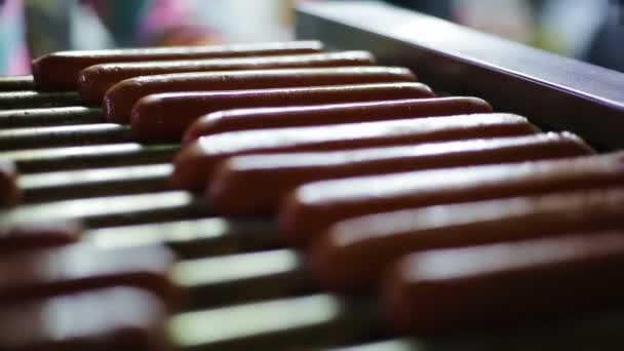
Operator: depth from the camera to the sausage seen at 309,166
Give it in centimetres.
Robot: Maybe 39.0 cm.
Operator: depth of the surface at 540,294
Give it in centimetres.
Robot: Maybe 33.6 cm.
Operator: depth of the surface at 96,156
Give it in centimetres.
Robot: Maybe 43.4 cm.
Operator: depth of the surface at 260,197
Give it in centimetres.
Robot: Maybe 38.7 cm.
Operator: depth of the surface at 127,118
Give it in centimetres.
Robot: Maybe 47.3 cm.
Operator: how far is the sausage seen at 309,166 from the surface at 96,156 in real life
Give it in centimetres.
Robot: It's about 9.3 cm.
